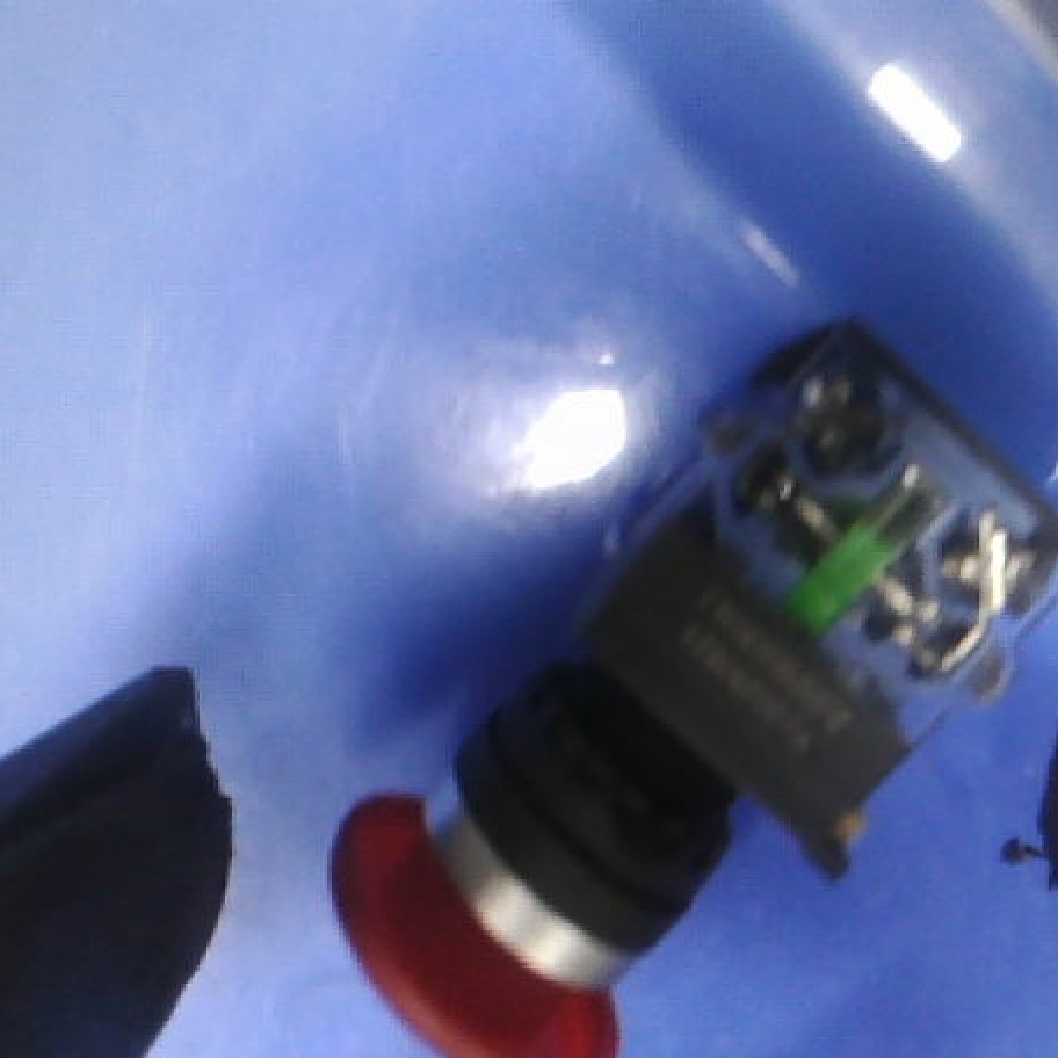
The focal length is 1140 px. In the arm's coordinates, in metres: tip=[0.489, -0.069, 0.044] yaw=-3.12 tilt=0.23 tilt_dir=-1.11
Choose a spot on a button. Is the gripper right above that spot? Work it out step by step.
Button: at (674, 769)
Spot straight below the gripper: (644, 835)
Offset right in the image ≈ 0.003 m
Offset up in the image ≈ 0.010 m
Image right, in the arm's axes = (cos(yaw), sin(yaw)) = (cos(-3.12), sin(-3.12)) = (-1.000, -0.022)
Image up, in the arm's axes = (-sin(yaw), cos(yaw)) = (0.022, -1.000)
Move = offset right × image right + offset up × image up = 0.003 × (-1.000, -0.022) + 0.010 × (0.022, -1.000) = (-0.003, -0.010) m
Goal = tip + move = (0.489, -0.069) + (-0.003, -0.010) = (0.486, -0.079) m
Distance to move = √((-0.003)² + (-0.010)²) = 0.010 m
Lined up (within 0.02 m)? 0.010 < 0.02, so yes
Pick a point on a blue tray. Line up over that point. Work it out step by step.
Blue tray: at (254, 302)
Spot straight below the gripper: (644, 835)
Offset right in the image ≈ -0.046 m
Offset up in the image ≈ 0.052 m
Image right, in the arm's axes = (cos(yaw), sin(yaw)) = (cos(-3.12), sin(-3.12)) = (-1.000, -0.022)
Image up, in the arm's axes = (-sin(yaw), cos(yaw)) = (0.022, -1.000)
Move = offset right × image right + offset up × image up = -0.046 × (-1.000, -0.022) + 0.052 × (0.022, -1.000) = (0.047, -0.051) m
Goal = tip + move = (0.489, -0.069) + (0.047, -0.051) = (0.536, -0.120) m
Distance to move = √(0.047² + (-0.051)²) = 0.069 m
Lined up to begin with (within 0.02 m)? 0.069 ≥ 0.02, so no
